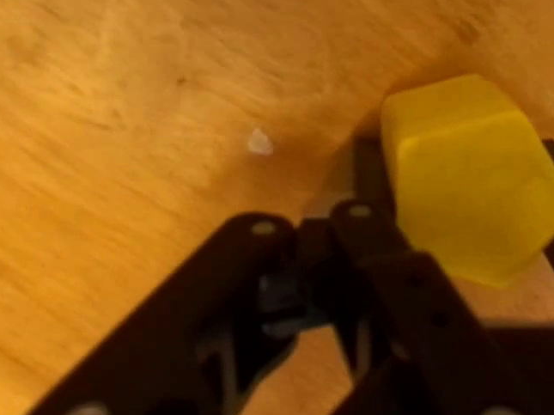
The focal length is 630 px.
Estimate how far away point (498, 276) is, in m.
0.138
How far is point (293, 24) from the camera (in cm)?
16.3
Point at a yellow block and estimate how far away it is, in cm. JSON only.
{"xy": [483, 198], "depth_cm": 13.5}
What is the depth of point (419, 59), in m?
0.168
